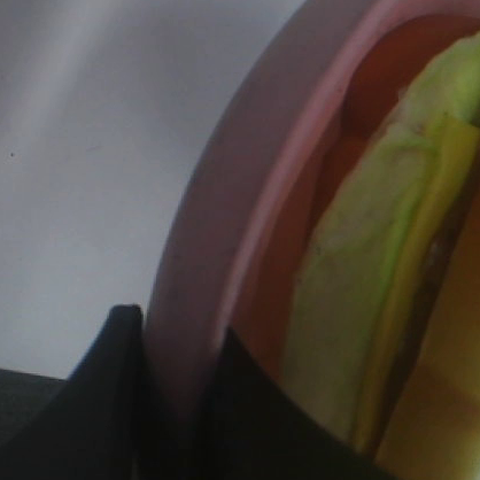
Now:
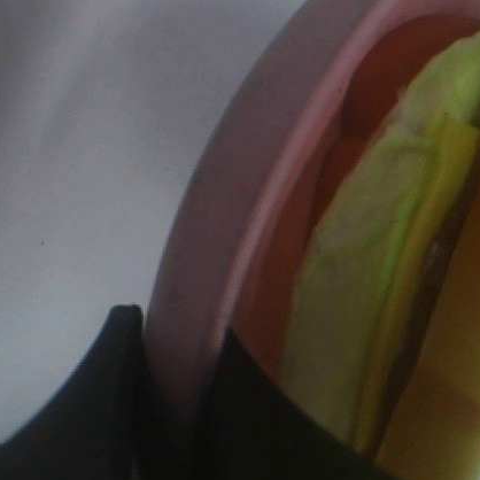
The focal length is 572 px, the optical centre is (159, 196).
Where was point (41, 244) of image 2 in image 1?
[10, 152]
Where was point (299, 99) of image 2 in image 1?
on the gripper
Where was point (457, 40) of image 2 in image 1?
moved
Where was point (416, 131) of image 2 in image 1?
moved
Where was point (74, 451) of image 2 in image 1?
on the gripper
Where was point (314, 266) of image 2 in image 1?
moved
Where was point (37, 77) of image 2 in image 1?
out of view
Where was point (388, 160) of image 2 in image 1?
moved
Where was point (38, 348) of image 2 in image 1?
out of view
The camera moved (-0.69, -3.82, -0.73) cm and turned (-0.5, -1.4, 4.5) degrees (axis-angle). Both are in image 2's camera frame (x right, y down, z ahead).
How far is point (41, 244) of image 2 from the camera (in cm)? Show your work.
Match in image 1: (10, 152)
Lens distortion: small
Without the rotation = (10, 152) rotated by (0.5, 1.4, -4.5) degrees = (22, 158)
Parallax in y = 158 - 244 = -86 px
Pixels from centre = 158 - 196 = -38 px
Depth = (focal length * move down - pixels from centre * move ahead) / parallax = (572 * (-3.82) - (-38) * (-0.73)) / (-86) = (-2185.04 - 27.74) / (-86) = -2212.78 / (-86) = 25.7 cm
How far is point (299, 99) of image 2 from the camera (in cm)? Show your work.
Match in image 1: it moves with the camera, so can't triangulate
Estimated depth: about 8.1 cm
